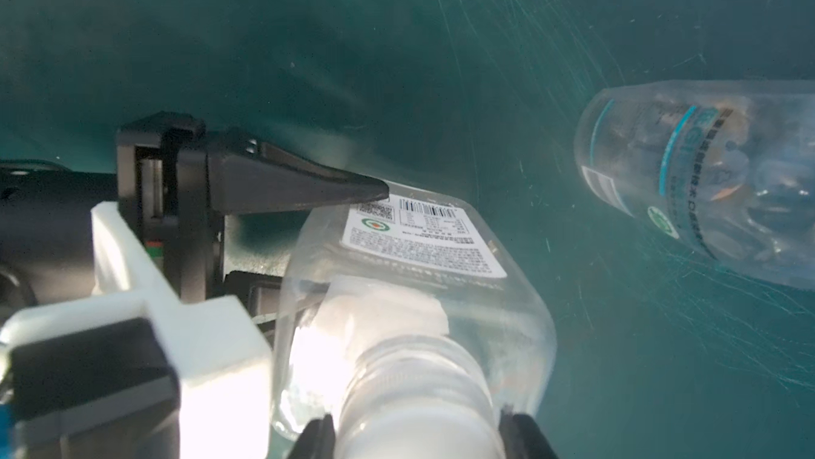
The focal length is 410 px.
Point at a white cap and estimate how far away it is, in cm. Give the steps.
Position in the image: (417, 447)
Edges: (335, 455), (502, 449)
Span in the image = sqrt((502 - 335)**2 + (455 - 449)**2) = 167 px
Physical span ~ 3.4 cm
Distance from the camera = focal length * physical span / span in the image = 410 * 3.4 / 167 = 8.3 cm
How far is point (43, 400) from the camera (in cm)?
7.6
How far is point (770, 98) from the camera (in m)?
0.137
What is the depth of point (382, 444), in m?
0.081
